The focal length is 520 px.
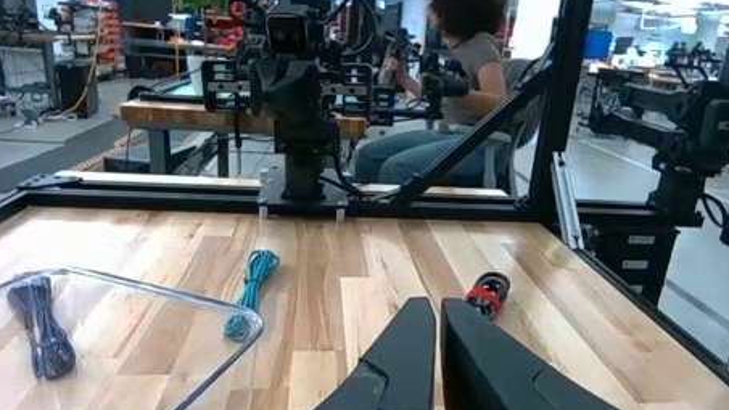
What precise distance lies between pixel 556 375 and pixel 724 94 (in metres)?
0.847

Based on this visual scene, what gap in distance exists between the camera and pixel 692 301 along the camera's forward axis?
8.168 feet

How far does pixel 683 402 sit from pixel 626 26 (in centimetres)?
519.2

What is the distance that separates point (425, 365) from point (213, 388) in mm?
359

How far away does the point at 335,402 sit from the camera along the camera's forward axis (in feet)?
0.205

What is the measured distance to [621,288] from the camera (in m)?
0.585

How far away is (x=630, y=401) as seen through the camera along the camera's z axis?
0.395 m

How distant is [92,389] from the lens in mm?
386

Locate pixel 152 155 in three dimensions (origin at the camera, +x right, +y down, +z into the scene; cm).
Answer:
(-72.8, -16.9, 185.6)

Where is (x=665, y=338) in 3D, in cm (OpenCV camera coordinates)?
(30.0, 13.3, 48.9)

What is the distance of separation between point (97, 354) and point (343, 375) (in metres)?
0.199

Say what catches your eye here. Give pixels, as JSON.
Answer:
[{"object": "seated person", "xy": [465, 60]}]

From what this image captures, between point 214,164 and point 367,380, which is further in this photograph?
point 214,164

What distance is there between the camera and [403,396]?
0.209 ft

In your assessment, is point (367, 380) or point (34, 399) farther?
point (34, 399)

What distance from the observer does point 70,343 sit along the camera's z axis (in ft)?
1.441

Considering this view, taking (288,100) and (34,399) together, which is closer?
(34,399)

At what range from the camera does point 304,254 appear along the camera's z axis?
0.637 m
